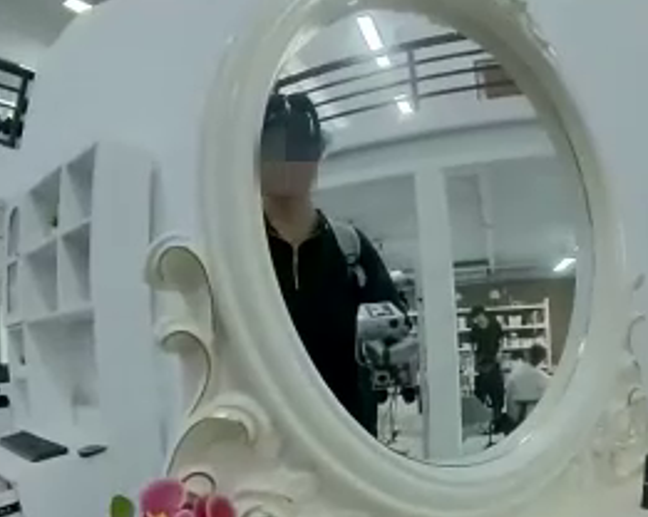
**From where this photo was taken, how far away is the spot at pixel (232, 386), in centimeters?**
27.2 cm.

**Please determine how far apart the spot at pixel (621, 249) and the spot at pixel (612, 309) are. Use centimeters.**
Around 8.9 cm, point to point.

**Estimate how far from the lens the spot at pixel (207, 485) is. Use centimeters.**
25.2 cm.

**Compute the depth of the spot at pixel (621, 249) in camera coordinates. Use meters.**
Looks like 0.443 m.

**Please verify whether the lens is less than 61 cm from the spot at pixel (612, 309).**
Yes.

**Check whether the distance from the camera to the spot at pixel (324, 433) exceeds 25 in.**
No.

